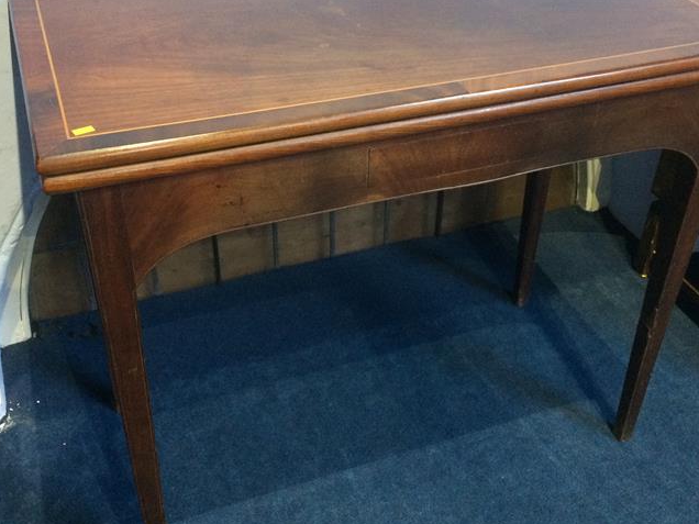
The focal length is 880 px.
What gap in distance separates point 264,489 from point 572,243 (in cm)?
98

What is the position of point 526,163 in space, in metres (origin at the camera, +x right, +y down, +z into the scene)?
(0.23, -0.13, 1.14)

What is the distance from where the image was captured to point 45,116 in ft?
3.17

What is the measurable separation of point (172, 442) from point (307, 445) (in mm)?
241

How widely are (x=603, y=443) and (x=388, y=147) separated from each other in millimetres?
846

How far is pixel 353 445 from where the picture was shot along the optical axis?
5.22ft

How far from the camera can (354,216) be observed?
1947mm

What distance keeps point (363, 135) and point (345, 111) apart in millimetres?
34

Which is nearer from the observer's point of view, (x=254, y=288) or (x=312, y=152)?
(x=312, y=152)

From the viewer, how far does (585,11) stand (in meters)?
1.27

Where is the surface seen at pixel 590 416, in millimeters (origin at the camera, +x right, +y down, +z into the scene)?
(454, 292, 1658)

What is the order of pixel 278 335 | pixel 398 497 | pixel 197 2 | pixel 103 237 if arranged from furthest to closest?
pixel 278 335
pixel 398 497
pixel 197 2
pixel 103 237

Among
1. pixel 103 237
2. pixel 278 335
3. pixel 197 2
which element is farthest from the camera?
pixel 278 335

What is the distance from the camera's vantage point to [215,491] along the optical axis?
1509 millimetres

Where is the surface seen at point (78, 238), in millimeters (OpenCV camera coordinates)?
(-511, -44, 1677)

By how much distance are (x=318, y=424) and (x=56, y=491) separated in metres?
0.46

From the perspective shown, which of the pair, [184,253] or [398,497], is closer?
[398,497]

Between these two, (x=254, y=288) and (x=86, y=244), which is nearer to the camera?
(x=86, y=244)

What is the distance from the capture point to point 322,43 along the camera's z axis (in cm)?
116

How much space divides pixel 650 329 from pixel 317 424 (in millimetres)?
613

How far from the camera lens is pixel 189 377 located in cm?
171

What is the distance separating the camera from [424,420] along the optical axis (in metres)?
1.64

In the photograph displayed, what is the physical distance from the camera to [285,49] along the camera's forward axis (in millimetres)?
1138
